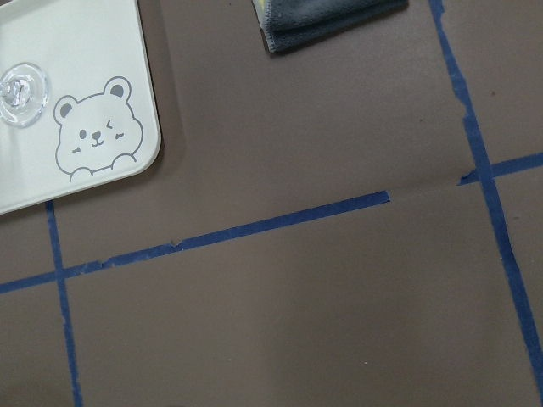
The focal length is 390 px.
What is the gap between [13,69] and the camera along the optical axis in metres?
0.42

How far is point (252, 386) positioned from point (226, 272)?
97 millimetres

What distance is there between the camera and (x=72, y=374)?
14.92 inches

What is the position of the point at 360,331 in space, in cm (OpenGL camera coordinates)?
(7.0, -10.3, -31.2)

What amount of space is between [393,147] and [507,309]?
5.76 inches

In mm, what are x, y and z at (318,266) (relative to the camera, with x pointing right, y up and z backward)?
(38, -53, -324)

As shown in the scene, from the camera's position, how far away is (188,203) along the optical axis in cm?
36.0

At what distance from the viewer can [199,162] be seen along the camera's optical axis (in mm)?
360

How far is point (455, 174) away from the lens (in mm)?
302

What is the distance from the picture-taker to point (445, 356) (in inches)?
11.58

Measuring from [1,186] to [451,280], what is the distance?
44.8cm

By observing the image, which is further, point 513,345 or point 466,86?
point 466,86

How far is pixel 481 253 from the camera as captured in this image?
0.29 meters

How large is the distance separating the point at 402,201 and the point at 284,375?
172 millimetres

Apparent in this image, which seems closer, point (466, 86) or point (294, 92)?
point (466, 86)

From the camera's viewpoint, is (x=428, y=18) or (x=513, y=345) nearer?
(x=513, y=345)

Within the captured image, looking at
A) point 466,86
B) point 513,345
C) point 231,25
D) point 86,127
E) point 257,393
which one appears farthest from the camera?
point 86,127

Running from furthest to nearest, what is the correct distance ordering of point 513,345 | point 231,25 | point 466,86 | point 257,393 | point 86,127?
point 86,127
point 231,25
point 257,393
point 466,86
point 513,345

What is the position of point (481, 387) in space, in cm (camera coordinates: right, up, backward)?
(15.3, -13.6, -28.6)

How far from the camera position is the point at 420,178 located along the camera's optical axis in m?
0.31

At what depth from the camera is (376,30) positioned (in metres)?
0.33

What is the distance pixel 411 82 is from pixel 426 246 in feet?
0.43

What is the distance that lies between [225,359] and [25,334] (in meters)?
0.22
